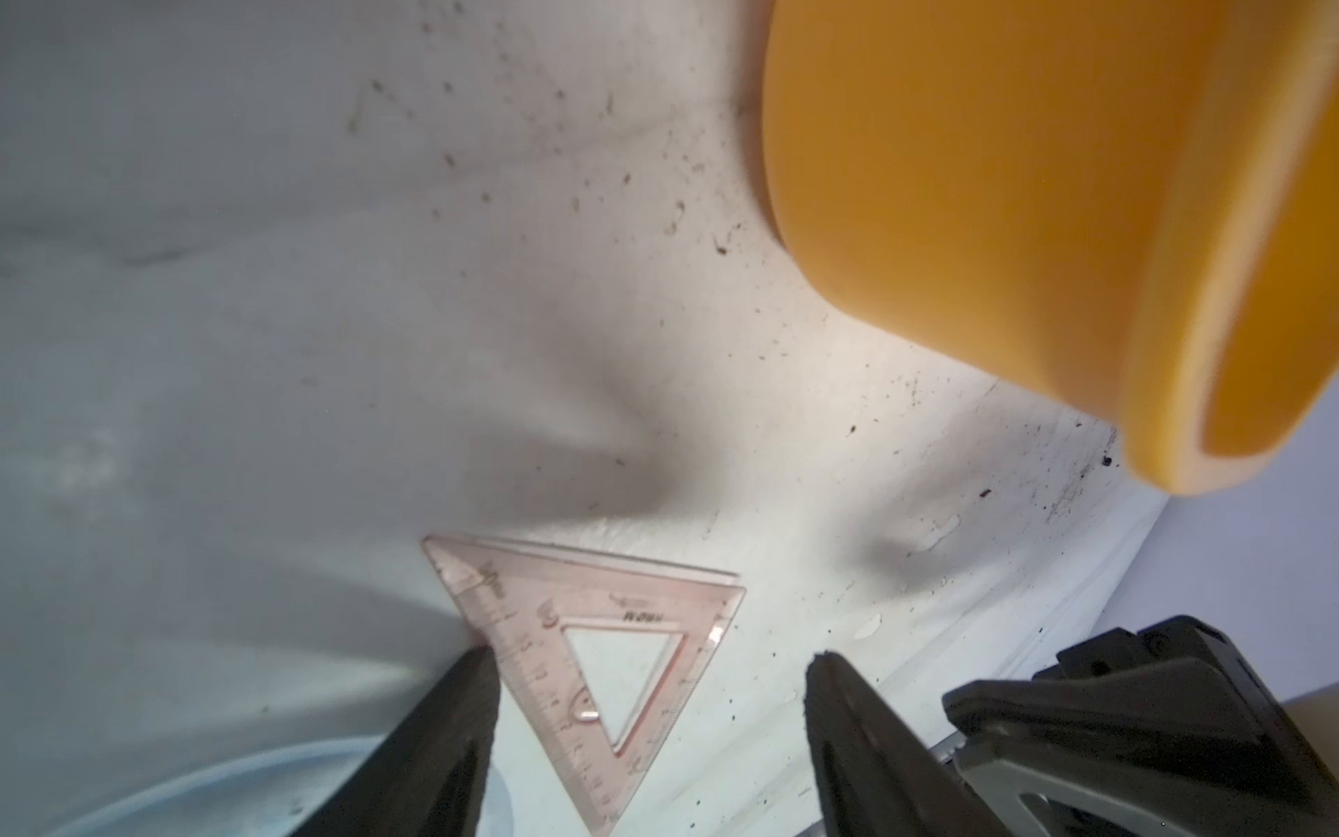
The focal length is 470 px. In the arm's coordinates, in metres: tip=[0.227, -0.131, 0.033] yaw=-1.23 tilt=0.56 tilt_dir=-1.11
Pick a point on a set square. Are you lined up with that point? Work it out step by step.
Set square: pixel (616, 591)
Where the gripper would land: (614, 611)
Gap right in the picture ≈ 0.001 m
Gap up in the picture ≈ 0.005 m
Picture right, in the arm's axes = (cos(yaw), sin(yaw)) = (cos(-1.23), sin(-1.23)) = (0.334, -0.942)
Picture up, in the arm's axes = (-sin(yaw), cos(yaw)) = (0.942, 0.334)
Move = gap right × picture right + gap up × picture up = 0.001 × (0.334, -0.942) + 0.005 × (0.942, 0.334) = (0.005, 0.001) m
New position = tip + move = (0.227, -0.131) + (0.005, 0.001) = (0.232, -0.130) m
Distance to move = √(0.005² + 0.001²) = 0.005 m
Lined up (within 0.02 m)? 0.005 < 0.02, so yes
